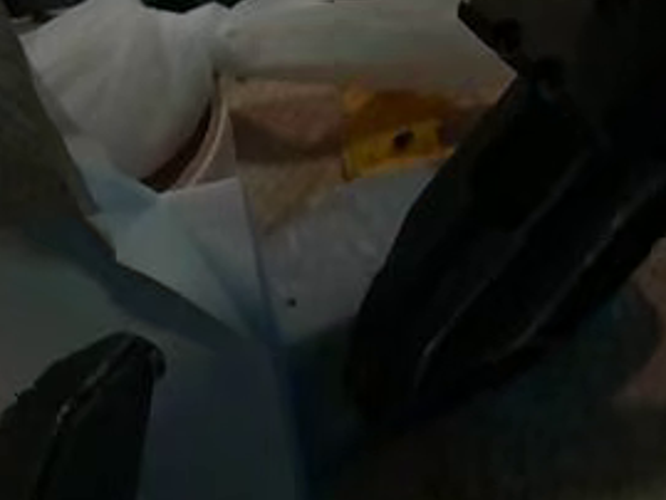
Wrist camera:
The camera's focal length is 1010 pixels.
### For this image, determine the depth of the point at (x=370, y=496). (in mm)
202mm

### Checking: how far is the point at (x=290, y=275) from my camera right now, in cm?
20.6cm

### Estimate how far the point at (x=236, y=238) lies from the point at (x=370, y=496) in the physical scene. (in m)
0.057m

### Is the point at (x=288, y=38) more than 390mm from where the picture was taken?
No

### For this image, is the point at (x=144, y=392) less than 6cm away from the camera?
No

